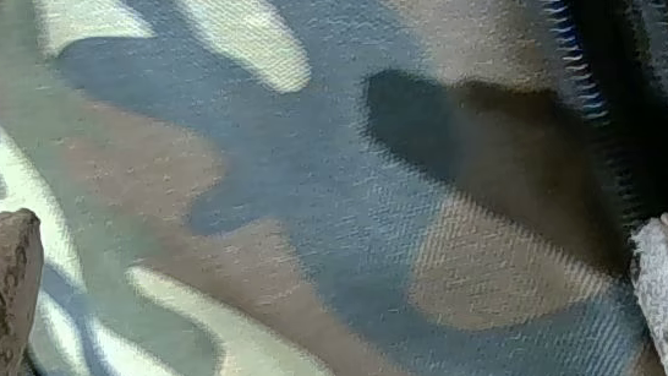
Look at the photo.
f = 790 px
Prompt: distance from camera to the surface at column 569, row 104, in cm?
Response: It's 14.6 centimeters away.

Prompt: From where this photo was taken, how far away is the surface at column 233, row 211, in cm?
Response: 22.1 centimeters, roughly.

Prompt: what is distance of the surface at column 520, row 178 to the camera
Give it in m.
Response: 0.155 meters.

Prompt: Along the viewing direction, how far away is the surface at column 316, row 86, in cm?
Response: Maybe 18.2 centimeters.

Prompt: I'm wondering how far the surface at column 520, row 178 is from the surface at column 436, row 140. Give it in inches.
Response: Estimated: 0.8 inches.

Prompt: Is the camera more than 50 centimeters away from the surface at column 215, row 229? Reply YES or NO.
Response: NO

